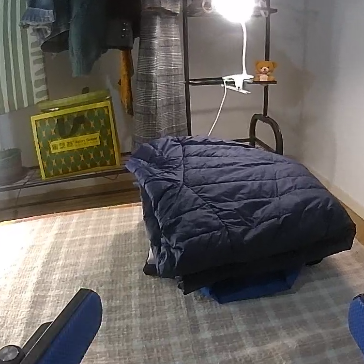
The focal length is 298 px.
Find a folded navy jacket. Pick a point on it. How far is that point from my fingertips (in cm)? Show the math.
Where the fingertips would meet: at (225, 283), depth ≈ 12.9 cm
Folded navy jacket: at (245, 206), depth ≈ 40.3 cm
Ahead = object depth − fingertip depth = 40.3 − 12.9 = 27.4 cm
Right of the fingertips ≈ 2.9 cm
Down from the fingertips ≈ -2.9 cm
Distance = √(ahead² + right² + down²) = √(27.4² + 2.9² + (-2.9)²) = 27.7 cm
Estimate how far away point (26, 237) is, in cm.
53.1
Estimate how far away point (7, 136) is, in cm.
99.3
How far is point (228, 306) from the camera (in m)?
0.389
